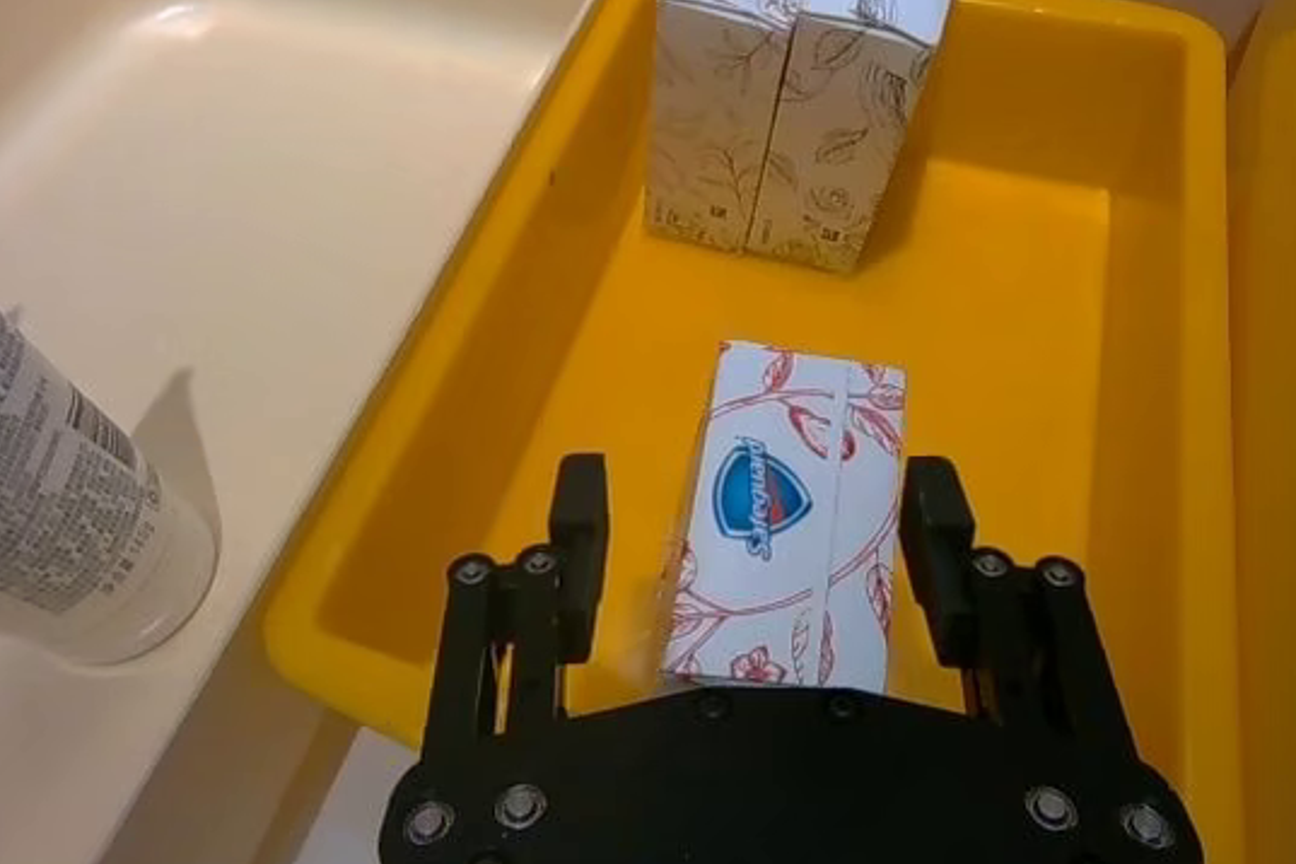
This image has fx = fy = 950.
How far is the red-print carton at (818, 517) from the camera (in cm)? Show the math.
Physical span ≈ 3.4 cm
Opposite edges: (692, 508), (896, 523)
Apparent span = √((896 − 692)² + (523 − 508)²) = 205 px
Depth = focal length × physical span ÷ apparent span = 950 × 3.4 ÷ 205 = 15.8 cm
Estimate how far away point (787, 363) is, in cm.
17.2
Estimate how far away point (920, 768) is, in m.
0.111
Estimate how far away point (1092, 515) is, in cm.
25.8
